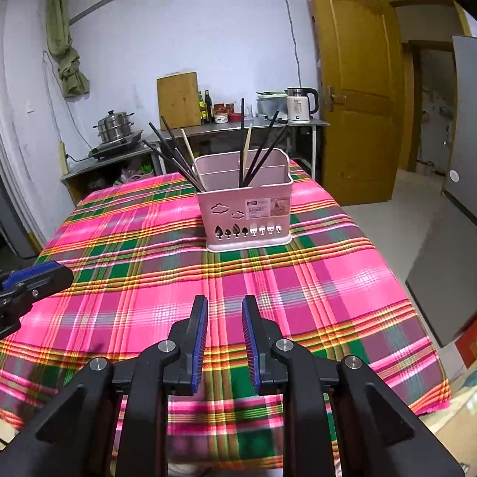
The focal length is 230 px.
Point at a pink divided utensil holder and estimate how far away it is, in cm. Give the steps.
Location: (245, 217)
Edges: (199, 205), (291, 194)
Size in pixels = √((291 - 199)² + (205 - 194)²) = 93 px
Physical size ≈ 13.9 cm
Distance from the camera = focal length × physical size / size in pixels = 230 × 13.9 / 93 = 34.4 cm
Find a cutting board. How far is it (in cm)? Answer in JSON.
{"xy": [176, 90], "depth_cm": 137.1}
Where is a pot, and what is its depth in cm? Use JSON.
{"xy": [115, 126], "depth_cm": 125.0}
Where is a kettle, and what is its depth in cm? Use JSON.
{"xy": [298, 101], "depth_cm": 111.7}
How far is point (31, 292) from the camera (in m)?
0.115
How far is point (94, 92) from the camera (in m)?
1.293
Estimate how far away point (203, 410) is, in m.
0.190
